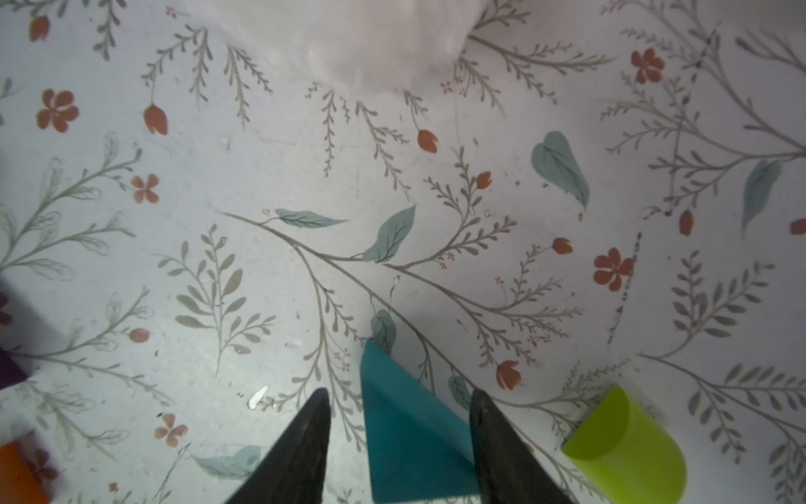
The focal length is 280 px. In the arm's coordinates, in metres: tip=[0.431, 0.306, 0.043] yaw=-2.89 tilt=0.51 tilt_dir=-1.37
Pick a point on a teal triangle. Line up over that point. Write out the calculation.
Teal triangle: pixel (405, 436)
Going straight down, the gripper lands at: (400, 379)
Error right in the picture ≈ 0.001 m
Error up in the picture ≈ -0.007 m
Picture right, in the arm's axes = (cos(yaw), sin(yaw)) = (cos(-2.89), sin(-2.89)) = (-0.969, -0.249)
Picture up, in the arm's axes = (-sin(yaw), cos(yaw)) = (0.249, -0.969)
Move = error right * picture right + error up * picture up = 0.001 * (-0.969, -0.249) + (-0.007) * (0.249, -0.969) = (-0.003, 0.007) m
Target = tip + move = (0.431, 0.306) + (-0.003, 0.007) = (0.428, 0.313) m
Length of the move = sqrt((-0.003)^2 + 0.007^2) = 0.008 m
Lined up to begin with (within 0.02 m)? 0.008 < 0.02, so yes
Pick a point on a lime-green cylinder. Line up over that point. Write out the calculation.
Lime-green cylinder: pixel (629, 450)
Going straight down, the gripper lands at: (400, 379)
Error right in the picture ≈ 0.084 m
Error up in the picture ≈ -0.019 m
Picture right, in the arm's axes = (cos(yaw), sin(yaw)) = (cos(-2.89), sin(-2.89)) = (-0.969, -0.249)
Picture up, in the arm's axes = (-sin(yaw), cos(yaw)) = (0.249, -0.969)
Move = error right * picture right + error up * picture up = 0.084 * (-0.969, -0.249) + (-0.019) * (0.249, -0.969) = (-0.086, -0.003) m
Target = tip + move = (0.431, 0.306) + (-0.086, -0.003) = (0.345, 0.303) m
Length of the move = sqrt((-0.086)^2 + (-0.003)^2) = 0.086 m
Lined up to begin with (within 0.02 m)? 0.086 >= 0.02, so no
